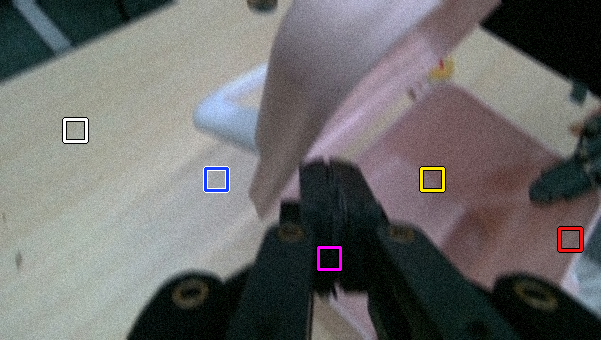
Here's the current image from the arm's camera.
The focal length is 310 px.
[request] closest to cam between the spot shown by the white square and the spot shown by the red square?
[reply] the spot shown by the red square
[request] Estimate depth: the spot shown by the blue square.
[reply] ~0.34 m
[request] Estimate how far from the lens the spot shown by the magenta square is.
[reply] ~0.08 m
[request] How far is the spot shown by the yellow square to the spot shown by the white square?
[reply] ~0.42 m
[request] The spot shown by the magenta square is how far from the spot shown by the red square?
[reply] ~0.24 m
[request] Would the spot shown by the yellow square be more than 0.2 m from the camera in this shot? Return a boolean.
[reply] true
